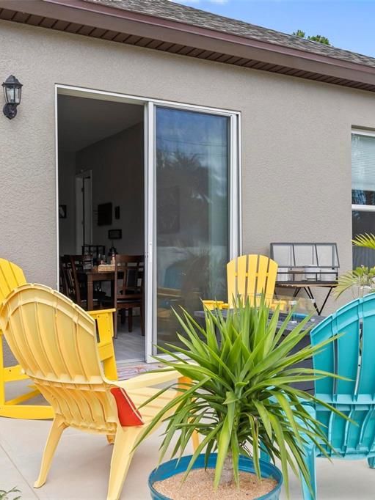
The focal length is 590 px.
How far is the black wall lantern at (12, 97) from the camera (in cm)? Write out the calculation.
Edge pixels: (11, 74), (13, 119)
Physical size: about 34.2 cm
Size in pixels = sqrt((13 - 11)^2 + (119 - 74)^2) = 45 px
Depth = focal length * physical size / size in pixels = 590 * 34.2 / 45 = 448.4 cm
